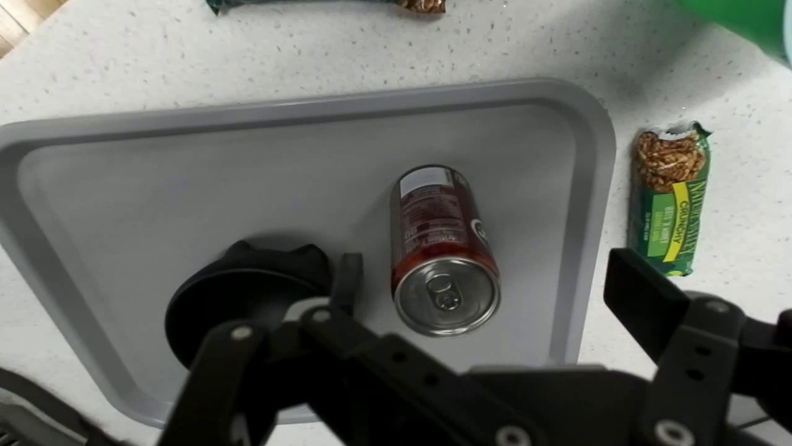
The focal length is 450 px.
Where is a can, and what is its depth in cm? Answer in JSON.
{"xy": [443, 247], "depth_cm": 22.3}
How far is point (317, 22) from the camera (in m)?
0.256
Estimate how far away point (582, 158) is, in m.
0.298
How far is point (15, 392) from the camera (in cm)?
39.2
